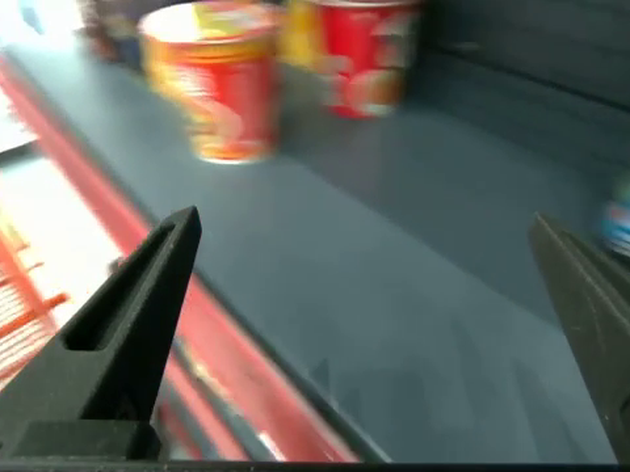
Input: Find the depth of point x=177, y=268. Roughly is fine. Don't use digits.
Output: Eleven centimetres.
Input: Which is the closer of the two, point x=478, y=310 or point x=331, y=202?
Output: Point x=478, y=310.
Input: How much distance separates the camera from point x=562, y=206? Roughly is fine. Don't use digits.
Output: Thirty-four centimetres.
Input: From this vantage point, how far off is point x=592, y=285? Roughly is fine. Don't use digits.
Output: Nine centimetres.
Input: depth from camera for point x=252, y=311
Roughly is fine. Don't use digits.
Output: Twenty-eight centimetres.
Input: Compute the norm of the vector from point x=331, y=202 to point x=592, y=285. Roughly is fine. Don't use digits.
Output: Twenty-seven centimetres.
